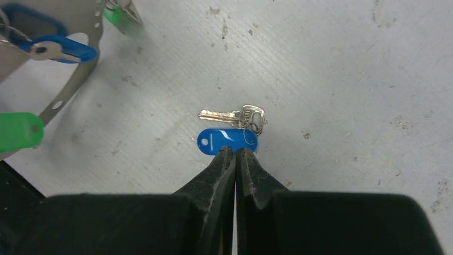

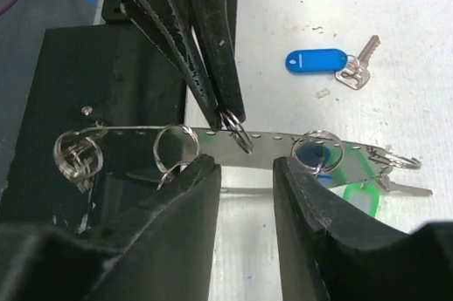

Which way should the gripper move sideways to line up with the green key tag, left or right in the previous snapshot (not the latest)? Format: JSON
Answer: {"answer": "left"}
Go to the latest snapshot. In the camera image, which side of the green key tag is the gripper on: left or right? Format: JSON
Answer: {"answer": "left"}
